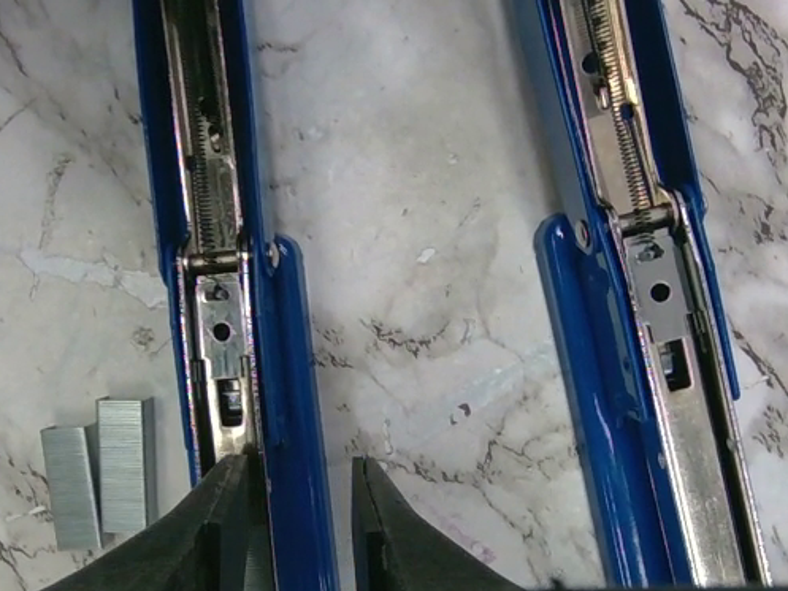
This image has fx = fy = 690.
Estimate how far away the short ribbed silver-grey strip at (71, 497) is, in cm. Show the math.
True size ≈ 3.5 cm
Edges: (67, 426), (75, 551)
Size in the image = √((75 − 67)² + (551 − 426)²) = 125 px
Distance = focal length × true size ÷ size in the image = 690 × 3.5 ÷ 125 = 19.3 cm
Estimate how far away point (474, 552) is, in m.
0.178
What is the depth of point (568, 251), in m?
0.159
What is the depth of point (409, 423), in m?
0.175
